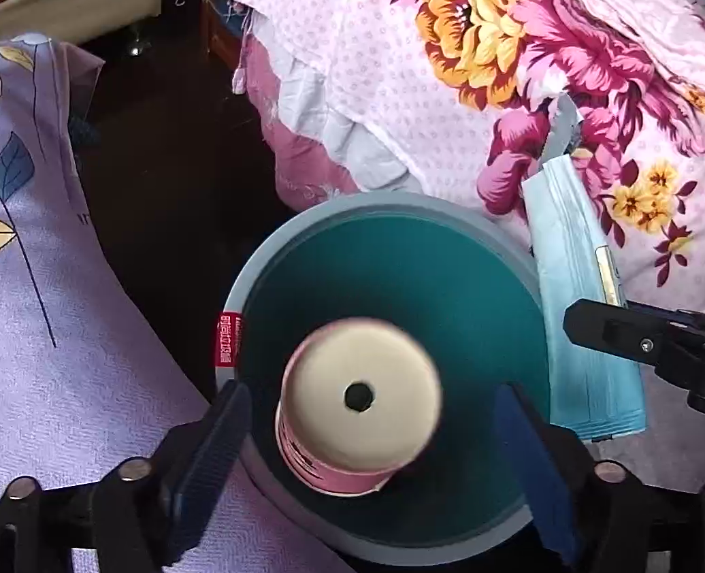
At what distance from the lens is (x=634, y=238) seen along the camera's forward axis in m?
0.228

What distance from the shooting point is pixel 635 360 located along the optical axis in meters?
0.126

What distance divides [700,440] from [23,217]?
49.6cm

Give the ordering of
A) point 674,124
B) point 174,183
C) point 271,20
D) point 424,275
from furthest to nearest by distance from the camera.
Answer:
point 174,183, point 271,20, point 424,275, point 674,124

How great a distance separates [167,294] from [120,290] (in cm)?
56.7

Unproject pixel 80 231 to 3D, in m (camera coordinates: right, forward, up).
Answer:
(-0.148, 0.192, 0.029)

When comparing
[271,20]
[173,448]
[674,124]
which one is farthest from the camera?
[271,20]

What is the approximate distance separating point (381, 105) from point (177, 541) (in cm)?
36.5

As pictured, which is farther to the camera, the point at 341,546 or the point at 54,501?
the point at 341,546

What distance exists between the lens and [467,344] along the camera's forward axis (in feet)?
1.214

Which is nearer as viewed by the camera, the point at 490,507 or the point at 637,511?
the point at 637,511

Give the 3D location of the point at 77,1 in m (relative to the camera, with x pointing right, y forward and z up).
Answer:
(-0.585, 0.577, 0.592)

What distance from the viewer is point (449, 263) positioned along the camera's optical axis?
12.66 inches

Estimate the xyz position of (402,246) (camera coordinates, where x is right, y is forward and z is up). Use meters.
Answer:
(0.038, 0.316, 0.030)

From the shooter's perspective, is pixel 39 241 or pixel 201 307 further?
pixel 201 307

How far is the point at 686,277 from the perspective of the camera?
214 millimetres

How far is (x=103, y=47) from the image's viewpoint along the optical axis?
2.728 ft

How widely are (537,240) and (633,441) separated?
0.914 feet

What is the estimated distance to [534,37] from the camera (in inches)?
9.00

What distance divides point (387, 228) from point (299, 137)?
0.232 metres

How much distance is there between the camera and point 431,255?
1.055ft

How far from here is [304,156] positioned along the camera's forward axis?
0.488 meters

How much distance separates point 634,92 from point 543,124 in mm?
71
